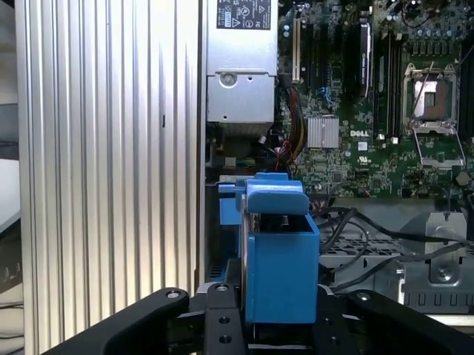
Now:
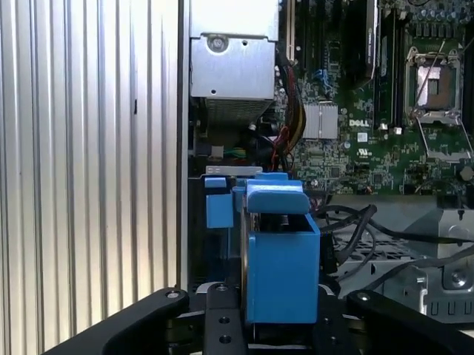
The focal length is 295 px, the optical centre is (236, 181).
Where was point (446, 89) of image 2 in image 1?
[442, 101]
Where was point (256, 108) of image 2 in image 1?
[262, 126]
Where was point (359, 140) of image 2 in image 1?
[359, 148]
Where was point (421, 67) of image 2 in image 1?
[417, 82]
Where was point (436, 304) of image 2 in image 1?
[423, 295]
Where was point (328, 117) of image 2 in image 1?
[330, 128]
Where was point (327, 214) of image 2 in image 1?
[329, 214]
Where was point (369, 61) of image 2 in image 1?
[362, 81]
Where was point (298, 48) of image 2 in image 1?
[303, 69]
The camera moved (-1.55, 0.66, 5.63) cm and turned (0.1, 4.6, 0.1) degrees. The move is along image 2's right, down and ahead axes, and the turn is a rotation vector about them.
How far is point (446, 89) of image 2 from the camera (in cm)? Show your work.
Match in image 1: (442, 101)
Lens distortion: small
With the camera's turn undone = (442, 101) rotated by (-0.1, -4.6, -0.1) degrees = (408, 105)
Disparity in x = 408 - 446 = -38 px
Pixels from centre = 408 - 236 = 172 px
Depth = (focal length · move right - pixels from centre · move ahead) / disparity = (295 · (-1.55) - 172 · 5.63) / (-38) = (-457.25 - 968.36) / (-38) = -1425.61 / (-38) = 37.5 cm
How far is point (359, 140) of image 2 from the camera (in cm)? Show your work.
Match in image 1: (359, 148)
Lens distortion: small
With the camera's turn undone = (359, 148) rotated by (-0.1, -4.6, -0.1) degrees = (332, 149)
Disparity in x = 332 - 359 = -27 px
Pixels from centre = 332 - 236 = 96 px
Depth = (focal length · move right - pixels from centre · move ahead) / disparity = (295 · (-1.55) - 96 · 5.63) / (-27) = (-457.25 - 540.48) / (-27) = -997.73 / (-27) = 37.0 cm
